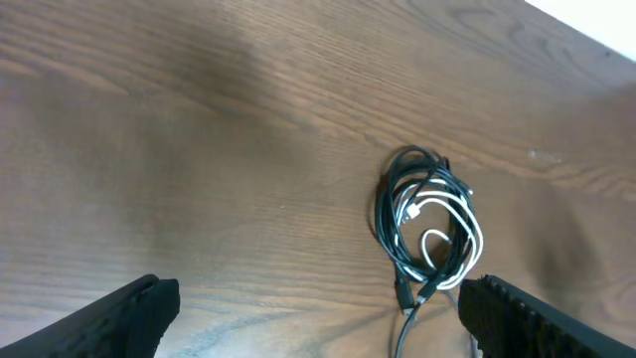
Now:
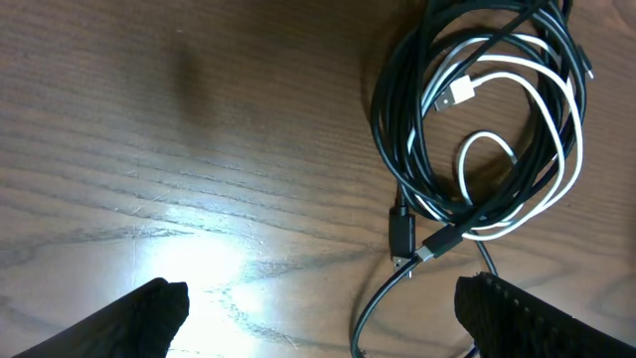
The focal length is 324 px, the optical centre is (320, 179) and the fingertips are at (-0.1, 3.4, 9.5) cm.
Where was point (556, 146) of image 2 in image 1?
[467, 231]
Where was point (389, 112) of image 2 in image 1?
[382, 227]
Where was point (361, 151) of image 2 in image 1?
[373, 251]
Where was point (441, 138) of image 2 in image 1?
[409, 237]
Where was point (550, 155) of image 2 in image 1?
[466, 236]
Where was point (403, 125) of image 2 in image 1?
[390, 231]
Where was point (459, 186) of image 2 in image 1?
[426, 261]
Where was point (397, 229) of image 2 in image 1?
[400, 292]
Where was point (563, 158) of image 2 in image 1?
[473, 236]
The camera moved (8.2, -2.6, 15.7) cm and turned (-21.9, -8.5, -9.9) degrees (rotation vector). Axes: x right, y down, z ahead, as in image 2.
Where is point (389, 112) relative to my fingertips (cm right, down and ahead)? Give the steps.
Match in image 1: (382, 227)
Lens distortion: small
With the camera's turn undone = (382, 227) rotated by (21.9, 8.5, 9.9) degrees = (436, 116)
Shift in x = 436 - 389 = 47 px
Pixels from centre = 436 - 320 = 116 px
Depth = (focal length * move right - pixels from centre * move ahead) / shift = (324 * 8.2 - 116 * 15.7) / 47 = (2656.8 - 1821.2) / 47 = 835.6 / 47 = 17.8 cm
Right of the camera = (x - centre x) * depth / focal length = (389 - 320) * 17.8 / 324 = 3.8 cm
Down from the camera = (y - centre y) * depth / focal length = (112 - 179) * 17.8 / 324 = -3.7 cm
Offset = (right, down, depth) - fingertips = (3.8, -3.7, 17.8) - (-0.1, 3.4, 9.5) = (3.9, -7.1, 8.3) cm
Would the fingertips close on that exact spot? no
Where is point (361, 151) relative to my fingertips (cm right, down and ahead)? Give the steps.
Match in image 1: (373, 251)
Lens distortion: small
With the camera's turn undone = (373, 251) rotated by (21.9, 8.5, 9.9) degrees = (420, 139)
Shift in x = 420 - 361 = 59 px
Pixels from centre = 420 - 320 = 100 px
Depth = (focal length * move right - pixels from centre * move ahead) / shift = (324 * 8.2 - 100 * 15.7) / 59 = (2656.8 - 1570) / 59 = 1086.8 / 59 = 18.4 cm
Right of the camera = (x - centre x) * depth / focal length = (361 - 320) * 18.4 / 324 = 2.3 cm
Down from the camera = (y - centre y) * depth / focal length = (151 - 179) * 18.4 / 324 = -1.6 cm
Offset = (right, down, depth) - fingertips = (2.3, -1.6, 18.4) - (-0.1, 3.4, 9.5) = (2.4, -5.0, 8.9) cm
Would the fingertips close on that exact spot? no
